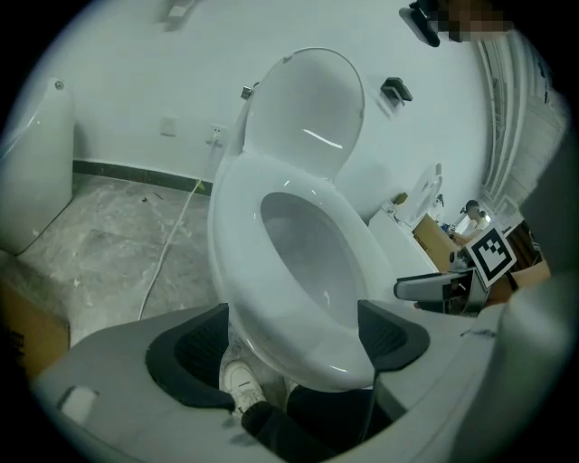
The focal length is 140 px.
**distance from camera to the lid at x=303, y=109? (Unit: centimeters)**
30.3 cm

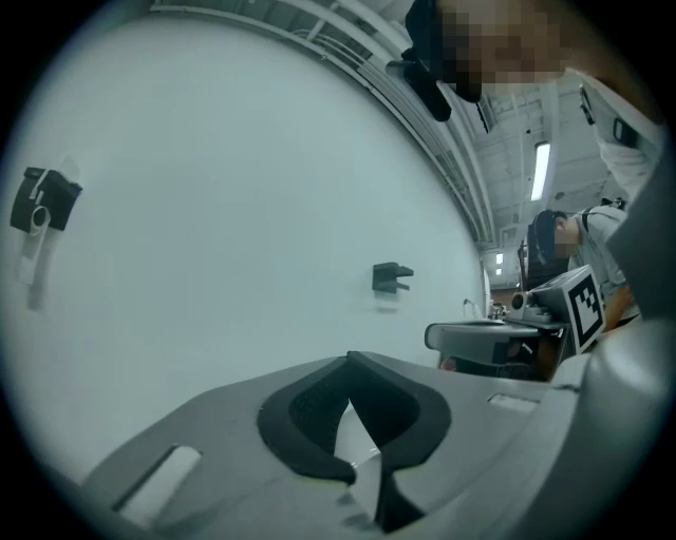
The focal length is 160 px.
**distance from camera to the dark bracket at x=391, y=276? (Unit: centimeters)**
60.7 cm

